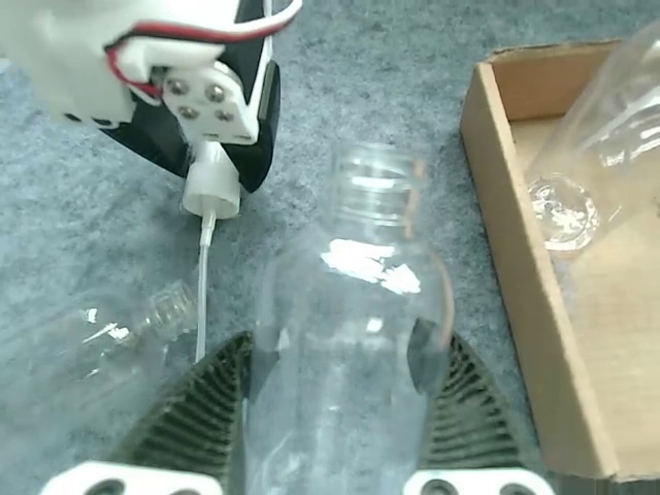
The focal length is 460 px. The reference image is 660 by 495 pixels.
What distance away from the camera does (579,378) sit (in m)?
0.140

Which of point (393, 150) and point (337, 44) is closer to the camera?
point (393, 150)

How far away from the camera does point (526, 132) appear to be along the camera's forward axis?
219 mm

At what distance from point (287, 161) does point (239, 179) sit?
0.034m

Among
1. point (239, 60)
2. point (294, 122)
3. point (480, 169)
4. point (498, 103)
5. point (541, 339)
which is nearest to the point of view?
point (239, 60)

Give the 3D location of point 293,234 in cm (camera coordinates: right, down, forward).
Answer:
(-2.1, -0.6, 20.3)

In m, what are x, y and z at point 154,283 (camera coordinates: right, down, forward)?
(-0.079, 0.015, 0.195)

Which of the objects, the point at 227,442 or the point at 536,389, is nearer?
the point at 227,442

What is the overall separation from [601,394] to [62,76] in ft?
0.663

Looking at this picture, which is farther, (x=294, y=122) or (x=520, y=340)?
(x=294, y=122)

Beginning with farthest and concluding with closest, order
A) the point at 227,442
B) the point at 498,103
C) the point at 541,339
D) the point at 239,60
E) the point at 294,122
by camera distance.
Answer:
1. the point at 294,122
2. the point at 498,103
3. the point at 541,339
4. the point at 239,60
5. the point at 227,442

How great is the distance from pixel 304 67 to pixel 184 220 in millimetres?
99

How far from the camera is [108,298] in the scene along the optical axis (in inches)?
7.60

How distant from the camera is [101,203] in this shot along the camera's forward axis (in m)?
0.209

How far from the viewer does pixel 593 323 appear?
0.185 m

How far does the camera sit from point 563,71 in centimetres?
19.6

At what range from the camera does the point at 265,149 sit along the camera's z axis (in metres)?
0.164

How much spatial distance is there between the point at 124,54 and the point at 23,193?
0.474ft

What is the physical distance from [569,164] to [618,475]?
13.3 cm

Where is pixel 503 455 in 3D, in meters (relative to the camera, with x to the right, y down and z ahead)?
(0.028, 0.036, 0.082)

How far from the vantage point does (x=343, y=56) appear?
9.42 inches

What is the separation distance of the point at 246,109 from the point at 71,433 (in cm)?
13.8

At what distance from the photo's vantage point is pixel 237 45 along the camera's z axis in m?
0.113
